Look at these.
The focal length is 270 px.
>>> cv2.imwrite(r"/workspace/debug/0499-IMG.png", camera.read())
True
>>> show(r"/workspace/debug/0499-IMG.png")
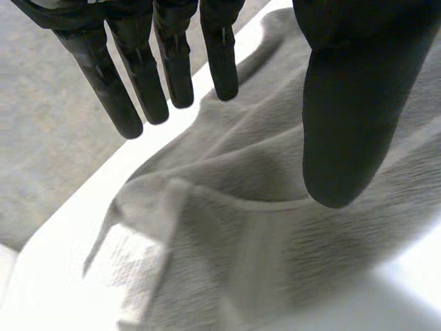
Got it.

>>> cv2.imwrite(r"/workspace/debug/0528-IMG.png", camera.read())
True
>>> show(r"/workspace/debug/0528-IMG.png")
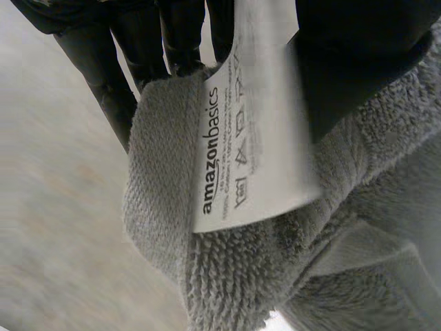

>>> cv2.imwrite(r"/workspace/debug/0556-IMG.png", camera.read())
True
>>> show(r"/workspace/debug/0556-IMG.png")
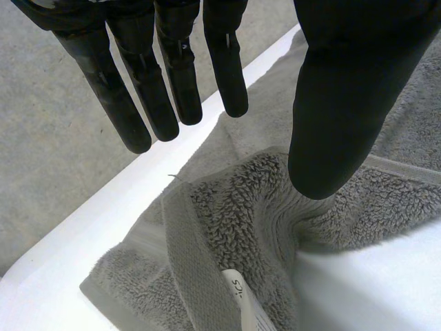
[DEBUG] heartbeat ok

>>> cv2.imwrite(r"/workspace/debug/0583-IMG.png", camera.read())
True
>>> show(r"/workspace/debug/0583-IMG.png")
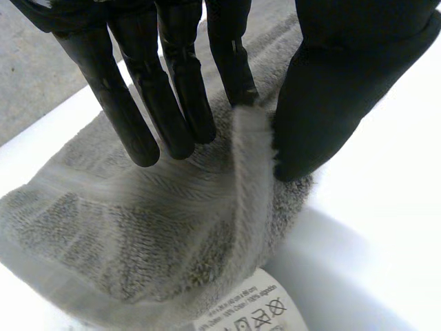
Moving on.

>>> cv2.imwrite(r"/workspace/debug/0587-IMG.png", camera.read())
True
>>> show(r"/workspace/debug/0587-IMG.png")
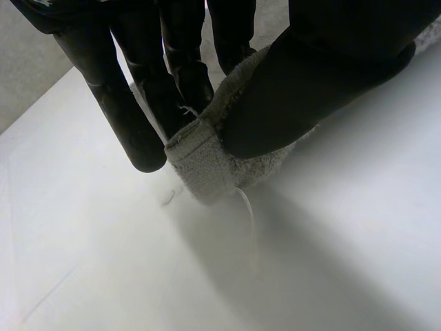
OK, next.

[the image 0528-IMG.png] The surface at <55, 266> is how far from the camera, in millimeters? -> approx. 556 mm
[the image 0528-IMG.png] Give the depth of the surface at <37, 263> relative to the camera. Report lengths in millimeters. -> approx. 547 mm
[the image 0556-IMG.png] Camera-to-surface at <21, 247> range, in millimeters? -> approx. 581 mm
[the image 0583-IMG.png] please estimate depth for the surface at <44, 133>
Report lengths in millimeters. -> approx. 521 mm
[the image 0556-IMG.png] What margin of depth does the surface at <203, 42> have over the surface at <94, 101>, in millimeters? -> approx. 95 mm
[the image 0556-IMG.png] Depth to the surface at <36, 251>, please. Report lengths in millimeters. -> approx. 557 mm
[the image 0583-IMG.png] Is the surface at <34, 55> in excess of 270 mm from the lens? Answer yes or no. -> yes
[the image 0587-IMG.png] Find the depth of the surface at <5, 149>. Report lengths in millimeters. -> approx. 575 mm
